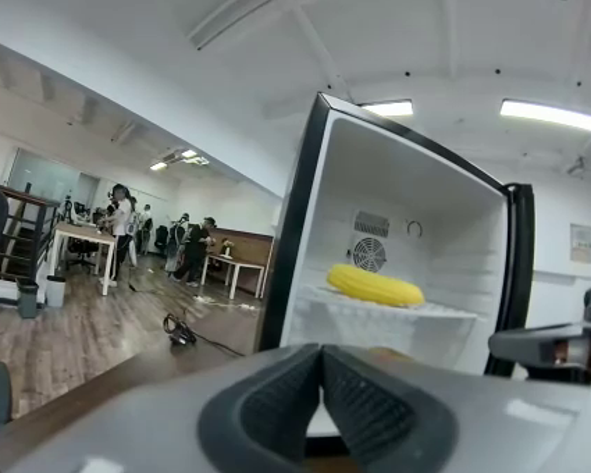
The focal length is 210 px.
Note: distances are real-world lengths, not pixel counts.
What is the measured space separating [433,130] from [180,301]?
4.815 m

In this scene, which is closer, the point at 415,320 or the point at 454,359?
the point at 454,359

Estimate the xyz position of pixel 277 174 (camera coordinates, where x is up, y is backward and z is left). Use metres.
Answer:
(1.243, -4.127, 0.372)

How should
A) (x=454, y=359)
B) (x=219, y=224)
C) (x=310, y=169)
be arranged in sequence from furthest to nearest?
(x=219, y=224), (x=454, y=359), (x=310, y=169)

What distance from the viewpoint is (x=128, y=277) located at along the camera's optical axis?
3.297 metres

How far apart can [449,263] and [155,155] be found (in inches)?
235.05

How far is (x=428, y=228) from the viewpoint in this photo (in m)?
0.487

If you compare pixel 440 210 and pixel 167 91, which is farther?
pixel 167 91

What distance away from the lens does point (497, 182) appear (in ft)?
0.963

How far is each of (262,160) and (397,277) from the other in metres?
3.669

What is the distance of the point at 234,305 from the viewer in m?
3.572

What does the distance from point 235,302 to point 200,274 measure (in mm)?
1494

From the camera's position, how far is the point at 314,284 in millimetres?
440

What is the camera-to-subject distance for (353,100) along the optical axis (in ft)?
8.675

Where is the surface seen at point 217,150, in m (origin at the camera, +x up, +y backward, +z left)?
(1.261, -2.930, 1.165)

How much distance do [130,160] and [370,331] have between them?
5.831 meters

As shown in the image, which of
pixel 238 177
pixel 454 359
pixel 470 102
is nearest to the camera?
pixel 454 359

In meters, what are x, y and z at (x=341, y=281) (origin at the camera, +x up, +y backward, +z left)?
(-0.076, -0.337, -0.076)

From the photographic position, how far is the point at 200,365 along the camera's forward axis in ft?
1.316

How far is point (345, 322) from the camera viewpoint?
0.441 meters

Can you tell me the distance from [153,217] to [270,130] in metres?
3.468

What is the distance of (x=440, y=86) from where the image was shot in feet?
6.513

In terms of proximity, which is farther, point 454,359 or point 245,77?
point 245,77
